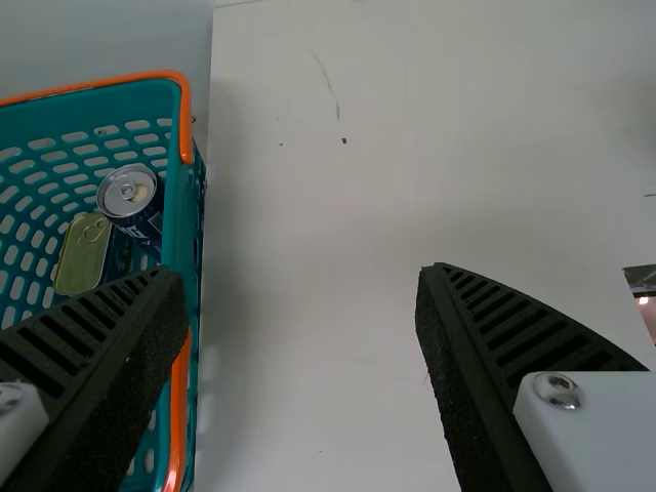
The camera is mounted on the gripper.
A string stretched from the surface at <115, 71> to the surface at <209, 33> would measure 14 centimeters.
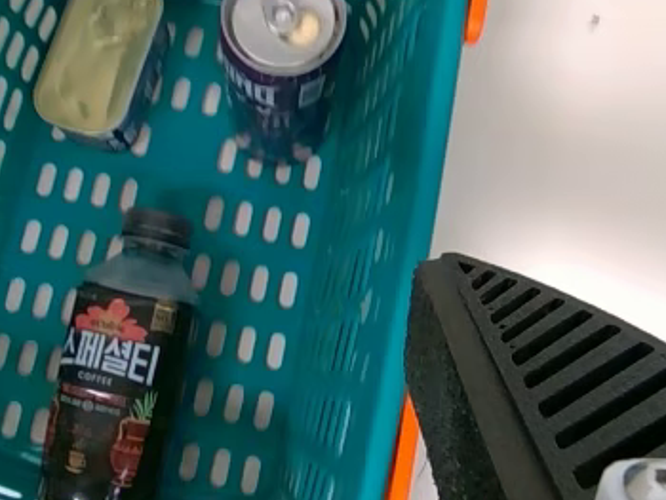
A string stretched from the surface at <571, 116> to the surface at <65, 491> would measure 30 centimeters.
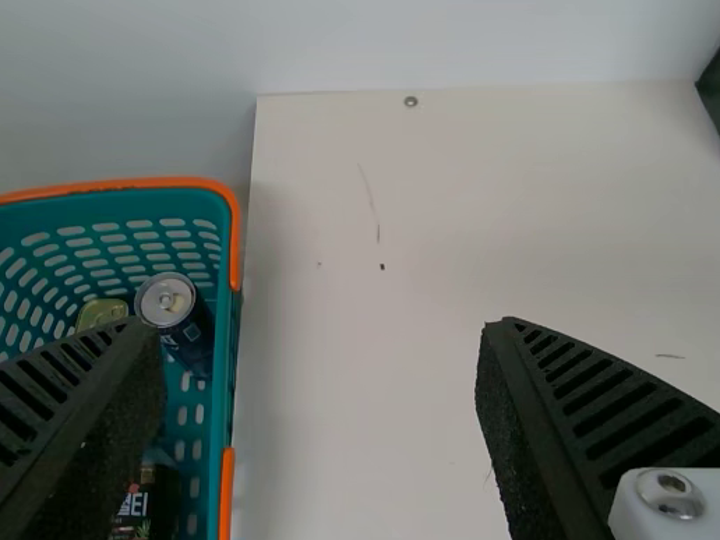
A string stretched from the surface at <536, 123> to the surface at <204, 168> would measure 41 centimeters.
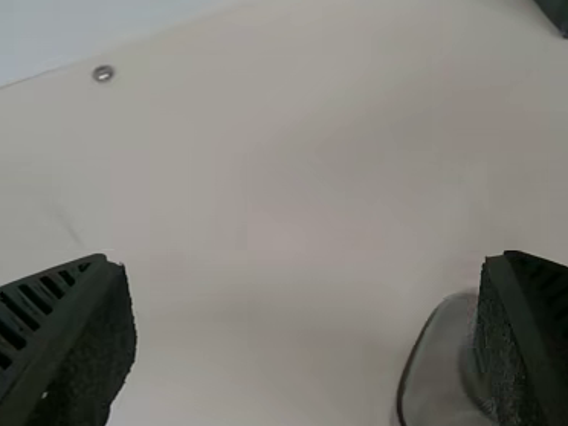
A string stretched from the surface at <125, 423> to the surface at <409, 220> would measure 20 centimeters.
